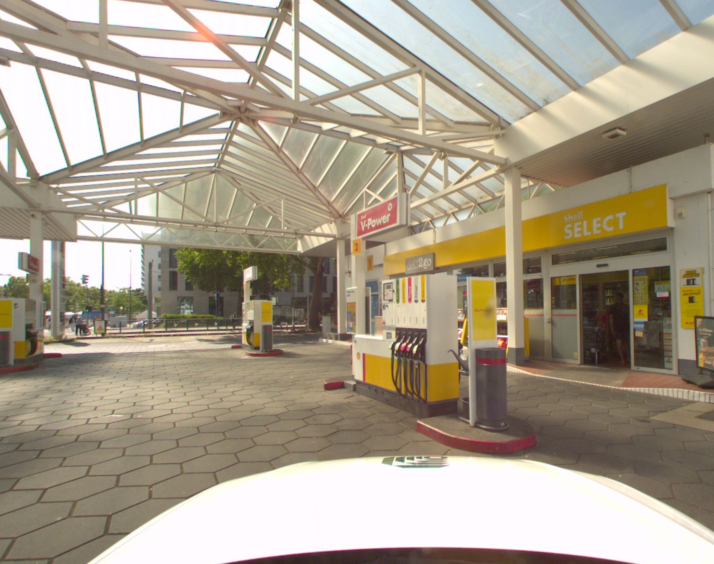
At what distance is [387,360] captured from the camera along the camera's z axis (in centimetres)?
623

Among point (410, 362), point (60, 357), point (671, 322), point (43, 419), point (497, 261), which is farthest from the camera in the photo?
point (60, 357)

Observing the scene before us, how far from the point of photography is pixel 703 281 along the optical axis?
21.5ft

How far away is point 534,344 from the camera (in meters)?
10.0

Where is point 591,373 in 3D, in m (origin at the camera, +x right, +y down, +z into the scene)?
(5.13, 1.95, 8.04)

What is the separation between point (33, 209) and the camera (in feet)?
48.8

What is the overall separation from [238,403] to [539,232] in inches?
306

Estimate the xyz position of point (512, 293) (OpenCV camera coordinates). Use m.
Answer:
(3.90, 0.29, 9.55)

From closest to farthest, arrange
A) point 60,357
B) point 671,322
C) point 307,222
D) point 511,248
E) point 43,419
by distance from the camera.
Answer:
point 43,419 < point 671,322 < point 511,248 < point 60,357 < point 307,222

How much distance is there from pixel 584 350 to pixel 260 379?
7.72 m

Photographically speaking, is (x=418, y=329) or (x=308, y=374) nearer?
(x=418, y=329)

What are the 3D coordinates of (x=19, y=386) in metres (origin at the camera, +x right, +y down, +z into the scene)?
(-7.01, 2.22, 9.41)

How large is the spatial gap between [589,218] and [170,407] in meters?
9.01

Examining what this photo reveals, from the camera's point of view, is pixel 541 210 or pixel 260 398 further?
pixel 541 210

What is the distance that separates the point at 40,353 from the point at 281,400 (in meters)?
11.4

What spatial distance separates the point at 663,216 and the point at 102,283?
32694 mm

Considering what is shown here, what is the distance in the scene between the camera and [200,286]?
66629 mm

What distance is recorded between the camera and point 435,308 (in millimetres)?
5340

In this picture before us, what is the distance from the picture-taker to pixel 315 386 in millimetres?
8126

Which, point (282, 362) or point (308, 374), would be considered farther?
point (282, 362)

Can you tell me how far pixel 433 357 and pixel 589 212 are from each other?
5.82 m

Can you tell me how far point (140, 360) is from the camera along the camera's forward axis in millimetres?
14161

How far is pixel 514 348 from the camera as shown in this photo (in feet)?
30.8
